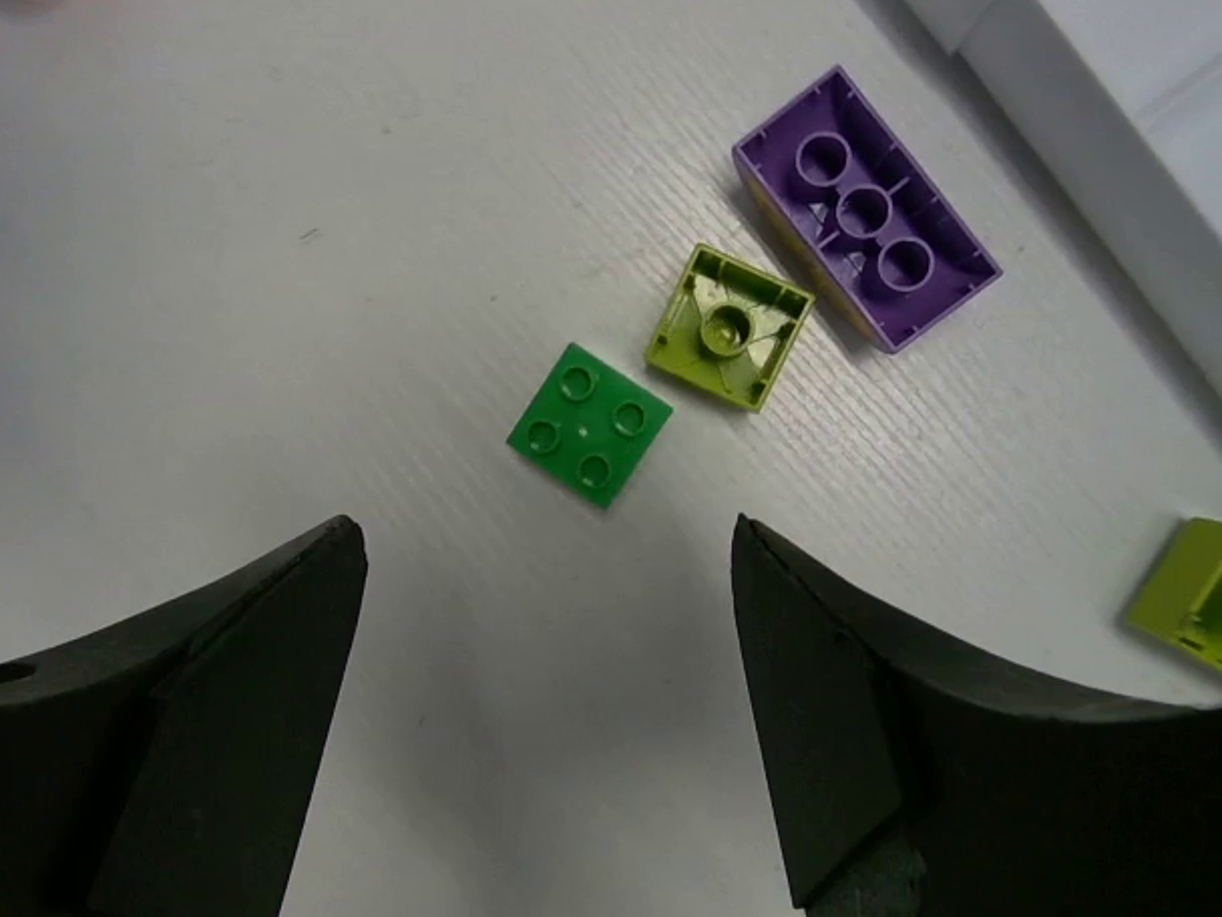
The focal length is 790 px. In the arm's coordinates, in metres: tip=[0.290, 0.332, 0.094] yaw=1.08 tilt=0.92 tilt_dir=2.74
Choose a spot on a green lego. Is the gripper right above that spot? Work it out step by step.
Green lego: at (589, 423)
Going straight down, the gripper lands at: (588, 516)
Offset right in the picture ≈ 0.002 m
Offset up in the picture ≈ 0.025 m
Picture right, in the arm's axes = (cos(yaw), sin(yaw)) = (cos(1.08), sin(1.08)) = (0.471, 0.882)
Picture up, in the arm's axes = (-sin(yaw), cos(yaw)) = (-0.882, 0.471)
Move = offset right × picture right + offset up × picture up = 0.002 × (0.471, 0.882) + 0.025 × (-0.882, 0.471) = (-0.021, 0.014) m
New position = tip + move = (0.290, 0.332) + (-0.021, 0.014) = (0.269, 0.346) m
Length of the move = √((-0.021)² + 0.014²) = 0.025 m
Lined up (within 0.02 m)? 0.025 ≥ 0.02, so no
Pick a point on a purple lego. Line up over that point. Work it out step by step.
Purple lego: at (889, 252)
Going straight down, the gripper lands at: (588, 516)
Offset right in the picture ≈ 0.076 m
Offset up in the picture ≈ 0.067 m
Picture right, in the arm's axes = (cos(yaw), sin(yaw)) = (cos(1.08), sin(1.08)) = (0.471, 0.882)
Picture up, in the arm's axes = (-sin(yaw), cos(yaw)) = (-0.882, 0.471)
Move = offset right × picture right + offset up × picture up = 0.076 × (0.471, 0.882) + 0.067 × (-0.882, 0.471) = (-0.023, 0.099) m
New position = tip + move = (0.290, 0.332) + (-0.023, 0.099) = (0.267, 0.431) m
Length of the move = √((-0.023)² + 0.099²) = 0.102 m
Lined up before the move (within 0.02 m)? 0.102 ≥ 0.02, so no
